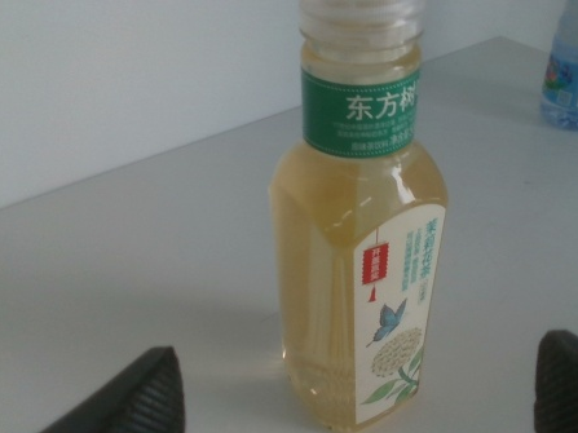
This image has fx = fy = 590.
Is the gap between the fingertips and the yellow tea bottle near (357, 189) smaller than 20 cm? Yes.
